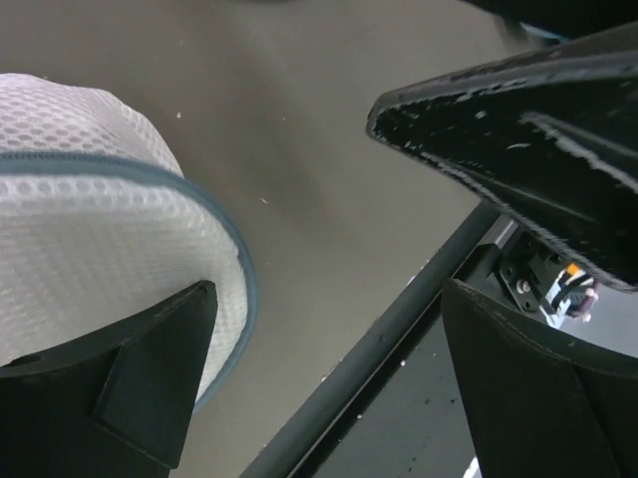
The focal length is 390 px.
(1) Report the depth value at the spot at pixel <476, 416>.
A) 11 cm B) 23 cm C) 16 cm
Solution: A
(2) Between the spot at pixel <289, 270> and the spot at pixel <342, 128>, what's the distance?
A) 8 cm B) 5 cm C) 11 cm D) 4 cm
Solution: C
(3) Can you tell me whether the spot at pixel <255, 375> or the spot at pixel <528, 380> is closer to the camera?
A) the spot at pixel <528, 380> B) the spot at pixel <255, 375>
Solution: A
